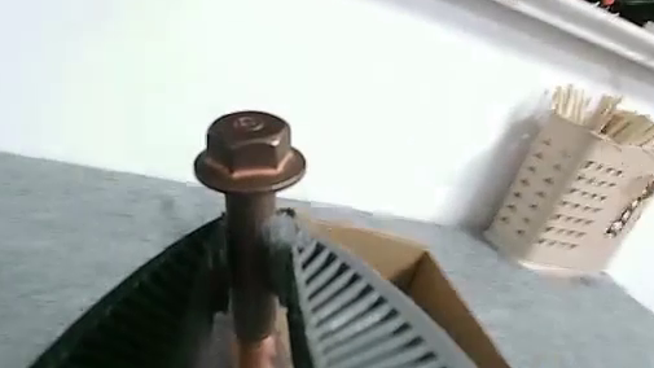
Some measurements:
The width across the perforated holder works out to 14.7 cm.
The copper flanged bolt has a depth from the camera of 10.8 cm.
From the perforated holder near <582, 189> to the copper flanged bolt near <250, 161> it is 61.3 cm.
